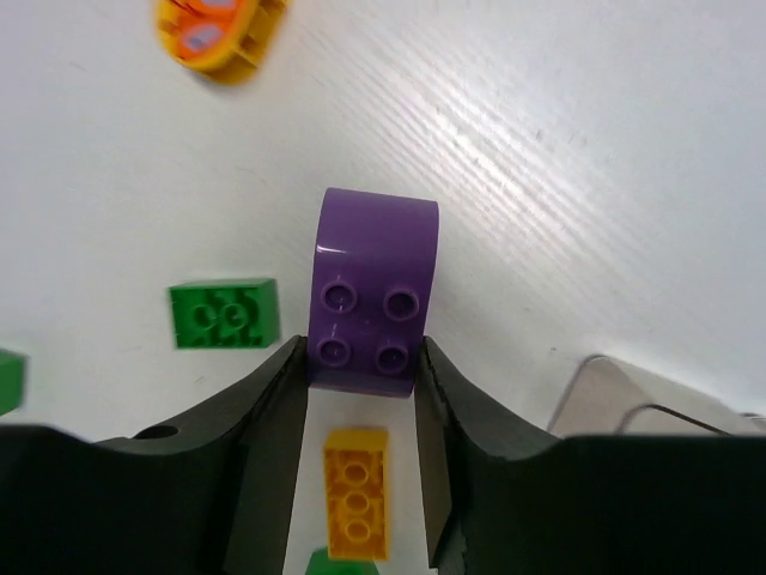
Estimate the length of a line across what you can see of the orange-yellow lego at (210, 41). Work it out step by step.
Real span ≈ 4.5 cm
Endpoints: (162, 41), (267, 41)
Span in pixels = 267 - 162 = 105 px
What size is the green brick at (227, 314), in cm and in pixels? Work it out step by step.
Real span ≈ 5.0 cm
Endpoints: (174, 318), (278, 312)
Span in pixels = √((278 - 174)² + (318 - 312)²) = 104 px
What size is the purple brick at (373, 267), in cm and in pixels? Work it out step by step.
Real span ≈ 5.9 cm
Endpoints: (357, 391), (383, 196)
Span in pixels = √((383 - 357)² + (391 - 196)²) = 197 px
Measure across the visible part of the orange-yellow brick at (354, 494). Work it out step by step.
Real span ≈ 3.1 cm
Endpoints: (326, 495), (387, 494)
Span in pixels = √((387 - 326)² + (495 - 494)²) = 61 px
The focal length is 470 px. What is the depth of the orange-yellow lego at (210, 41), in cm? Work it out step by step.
Depth = focal length × real span / span in pixels = 470 × 4.5 / 105 = 20.1 cm
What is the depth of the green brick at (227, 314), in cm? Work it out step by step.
Depth = focal length × real span / span in pixels = 470 × 5.0 / 104 = 22.6 cm
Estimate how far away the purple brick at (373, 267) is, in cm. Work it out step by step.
Depth = focal length × real span / span in pixels = 470 × 5.9 / 197 = 14.1 cm
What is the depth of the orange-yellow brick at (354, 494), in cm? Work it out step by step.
Depth = focal length × real span / span in pixels = 470 × 3.1 / 61 = 23.9 cm
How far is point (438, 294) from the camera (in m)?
0.233
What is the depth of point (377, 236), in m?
0.130
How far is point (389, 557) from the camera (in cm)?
26.4
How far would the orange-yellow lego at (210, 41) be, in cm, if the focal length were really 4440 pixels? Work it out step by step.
Depth = focal length × real span / span in pixels = 4440 × 4.5 / 105 = 190.3 cm
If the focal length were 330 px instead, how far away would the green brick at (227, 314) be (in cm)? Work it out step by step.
Depth = focal length × real span / span in pixels = 330 × 5.0 / 104 = 15.9 cm
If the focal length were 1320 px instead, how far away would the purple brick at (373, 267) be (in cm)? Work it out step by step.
Depth = focal length × real span / span in pixels = 1320 × 5.9 / 197 = 39.5 cm
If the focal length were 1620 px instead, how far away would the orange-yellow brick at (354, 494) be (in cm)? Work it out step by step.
Depth = focal length × real span / span in pixels = 1620 × 3.1 / 61 = 82.3 cm
